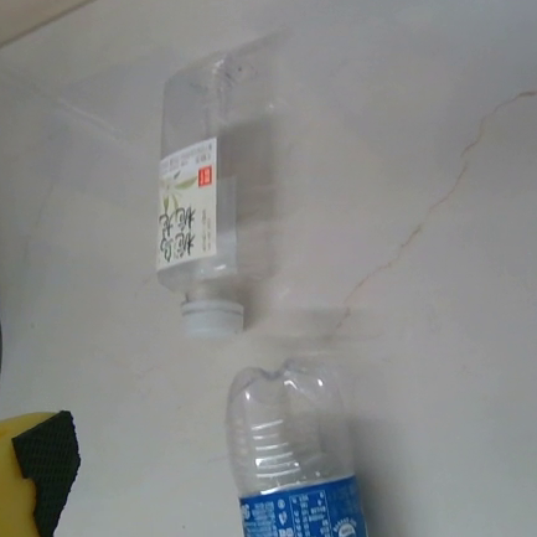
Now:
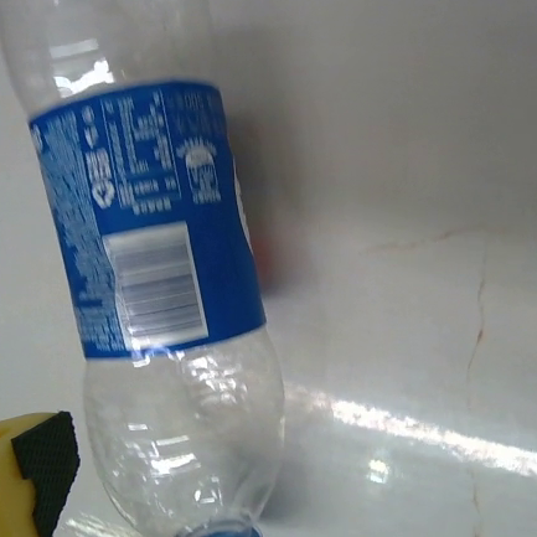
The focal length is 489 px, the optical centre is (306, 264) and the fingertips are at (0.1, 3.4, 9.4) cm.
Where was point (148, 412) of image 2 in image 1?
out of view
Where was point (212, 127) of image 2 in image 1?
[353, 506]
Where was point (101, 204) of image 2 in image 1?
out of view
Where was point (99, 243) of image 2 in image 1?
out of view
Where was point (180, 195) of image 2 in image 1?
out of view
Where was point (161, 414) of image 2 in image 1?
out of view
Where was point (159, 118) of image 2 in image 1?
[323, 507]
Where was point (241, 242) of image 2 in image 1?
out of view
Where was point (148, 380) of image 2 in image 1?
out of view
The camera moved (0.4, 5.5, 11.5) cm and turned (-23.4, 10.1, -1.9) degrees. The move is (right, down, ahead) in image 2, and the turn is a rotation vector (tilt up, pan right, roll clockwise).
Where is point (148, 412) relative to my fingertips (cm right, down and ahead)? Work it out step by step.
In image 1: out of view, so can't triangulate
Estimated depth ≈ 14.2 cm
Right of the camera = (x - centre x) * depth / focal length = (148 - 306) * 14.2 / 489 = -4.6 cm
Down from the camera = (y - centre y) * depth / focal length = (412 - 264) * 14.2 / 489 = 4.3 cm
Offset = (right, down, depth) - fingertips = (-4.6, 4.3, 14.2) - (0.1, 3.4, 9.4) = (-4.7, 0.9, 4.8) cm
Is that point where the fingertips would close? no
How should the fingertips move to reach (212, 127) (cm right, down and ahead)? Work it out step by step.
In image 1: (353, 506)
Lens distortion: small
Corrected for the turn = (353, 506) rotated by (23.4, -10.1, 1.9) degrees = (261, 289)
Disparity in y = 289 - 127 = 162 px
Pixels from centre = 289 - 264 = 25 px
Depth = (focal length * move down - pixels from centre * move ahead) / disparity = (489 * 5.5 - 25 * 11.5) / 162 = (2689.5 - 287.5) / 162 = 2402 / 162 = 14.8 cm
Right of the camera = (x - centre x) * depth / focal length = (212 - 306) * 14.8 / 489 = -2.8 cm
Down from the camera = (y - centre y) * depth / focal length = (127 - 264) * 14.8 / 489 = -4.1 cm
Offset = (right, down, depth) - fingertips = (-2.8, -4.1, 14.8) - (0.1, 3.4, 9.4) = (-2.9, -7.5, 5.4) cm
Is that point where the fingertips would close? no
